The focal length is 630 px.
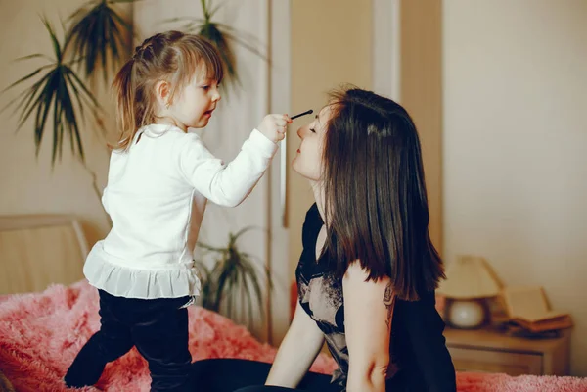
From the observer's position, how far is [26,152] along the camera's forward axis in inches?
98.5

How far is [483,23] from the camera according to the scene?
11.0 ft

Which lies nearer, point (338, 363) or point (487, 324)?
point (338, 363)

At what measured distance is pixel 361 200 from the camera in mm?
1232

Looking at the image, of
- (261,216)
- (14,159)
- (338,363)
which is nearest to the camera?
(338,363)

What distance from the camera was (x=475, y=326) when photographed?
3.02 metres

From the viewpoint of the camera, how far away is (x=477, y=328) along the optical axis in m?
3.03

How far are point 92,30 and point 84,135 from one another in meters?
0.46

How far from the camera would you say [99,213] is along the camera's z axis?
290 cm

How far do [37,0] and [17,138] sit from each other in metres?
0.57

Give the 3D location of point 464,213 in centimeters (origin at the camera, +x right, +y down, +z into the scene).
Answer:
(92, 9, 341)

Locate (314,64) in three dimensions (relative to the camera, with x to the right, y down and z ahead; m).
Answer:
(0.12, -0.75, 3.61)

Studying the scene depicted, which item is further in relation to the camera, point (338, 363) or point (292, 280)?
point (292, 280)

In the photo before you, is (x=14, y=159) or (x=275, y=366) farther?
(x=14, y=159)

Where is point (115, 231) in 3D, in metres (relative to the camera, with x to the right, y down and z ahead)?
(-0.43, 0.09, 1.52)

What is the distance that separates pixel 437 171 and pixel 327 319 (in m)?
2.15

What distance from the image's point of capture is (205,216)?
3031 millimetres

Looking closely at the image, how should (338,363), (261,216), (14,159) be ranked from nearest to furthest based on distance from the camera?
1. (338,363)
2. (14,159)
3. (261,216)

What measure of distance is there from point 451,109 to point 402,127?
2.30 m

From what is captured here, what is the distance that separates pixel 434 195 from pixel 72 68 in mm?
1888

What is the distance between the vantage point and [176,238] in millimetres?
1456

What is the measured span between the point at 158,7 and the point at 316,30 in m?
0.97

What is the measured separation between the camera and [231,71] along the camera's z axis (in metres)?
2.86
